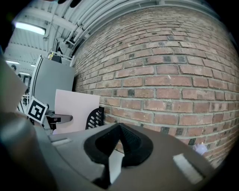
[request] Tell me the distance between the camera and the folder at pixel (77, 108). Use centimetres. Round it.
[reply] 23
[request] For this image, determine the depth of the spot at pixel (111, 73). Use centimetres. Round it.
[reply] 38
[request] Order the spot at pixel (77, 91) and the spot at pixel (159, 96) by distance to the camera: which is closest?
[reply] spot at pixel (159, 96)
